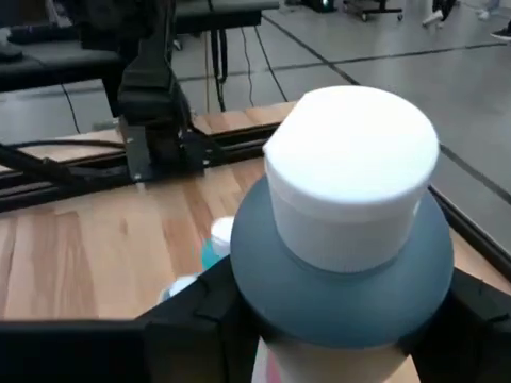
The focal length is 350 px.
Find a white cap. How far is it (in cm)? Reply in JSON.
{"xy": [351, 148], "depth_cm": 5.8}
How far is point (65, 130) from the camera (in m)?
1.939
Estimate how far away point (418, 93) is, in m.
3.044
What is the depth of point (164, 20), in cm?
48.3
